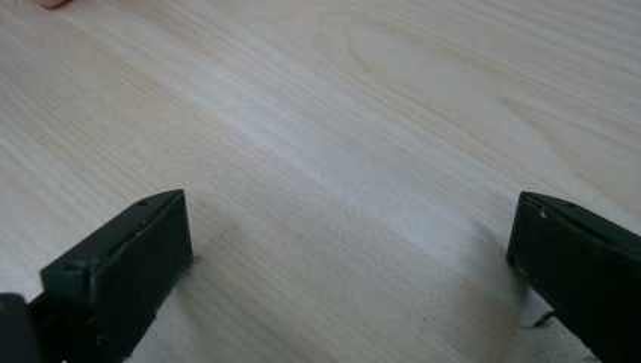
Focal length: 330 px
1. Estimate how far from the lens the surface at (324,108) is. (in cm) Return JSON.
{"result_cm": 15.2}
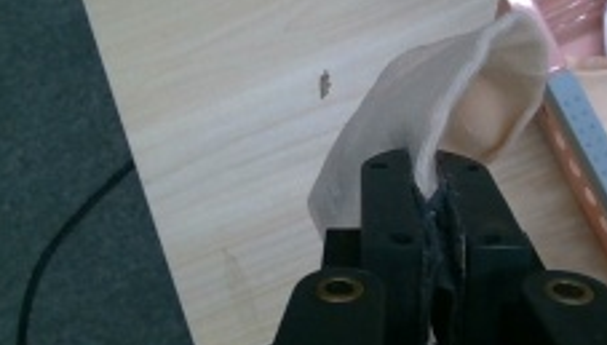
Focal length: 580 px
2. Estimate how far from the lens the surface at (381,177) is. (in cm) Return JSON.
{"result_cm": 11.1}
